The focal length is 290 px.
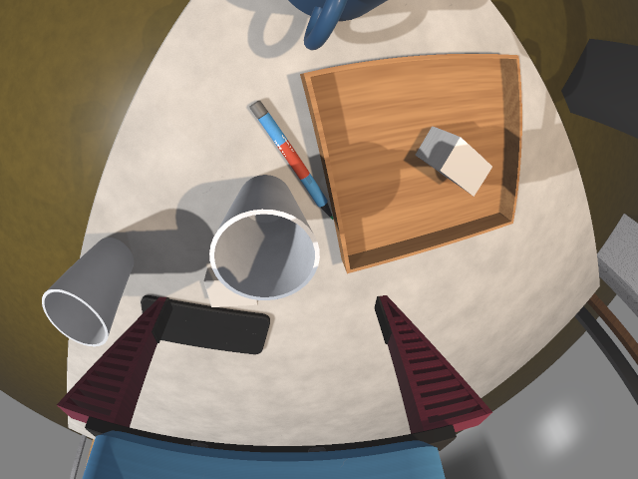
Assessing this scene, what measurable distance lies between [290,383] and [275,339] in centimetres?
12.0

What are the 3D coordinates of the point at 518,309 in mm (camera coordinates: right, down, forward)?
(373, 127, 432)

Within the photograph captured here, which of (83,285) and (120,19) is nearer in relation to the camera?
(83,285)

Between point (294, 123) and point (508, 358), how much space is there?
2.249ft

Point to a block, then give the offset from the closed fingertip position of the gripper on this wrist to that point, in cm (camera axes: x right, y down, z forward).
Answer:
[222,293], offset (-7.2, 2.1, 13.1)

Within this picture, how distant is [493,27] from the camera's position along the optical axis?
192 mm

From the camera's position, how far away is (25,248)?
2.961ft

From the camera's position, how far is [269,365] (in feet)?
1.261

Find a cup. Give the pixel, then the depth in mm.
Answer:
(264,242), 237 mm

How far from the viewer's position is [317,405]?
1.561 ft

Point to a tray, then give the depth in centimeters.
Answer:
[388,142], 24.0 centimeters

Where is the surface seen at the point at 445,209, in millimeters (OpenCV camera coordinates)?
(136, -32, 287)

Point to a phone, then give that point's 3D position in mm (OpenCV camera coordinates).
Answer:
(213,326), at (-124, 105, 316)

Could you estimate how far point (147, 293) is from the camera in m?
0.287

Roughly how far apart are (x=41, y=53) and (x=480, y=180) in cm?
135.5

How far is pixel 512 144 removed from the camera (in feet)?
0.801

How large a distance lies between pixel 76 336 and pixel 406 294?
371mm

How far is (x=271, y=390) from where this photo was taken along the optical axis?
425 mm

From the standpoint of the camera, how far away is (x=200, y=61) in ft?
0.594

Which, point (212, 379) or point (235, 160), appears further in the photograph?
point (212, 379)

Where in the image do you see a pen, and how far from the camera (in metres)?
(290, 155), 0.226 metres

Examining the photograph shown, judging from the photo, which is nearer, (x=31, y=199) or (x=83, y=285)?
(x=83, y=285)
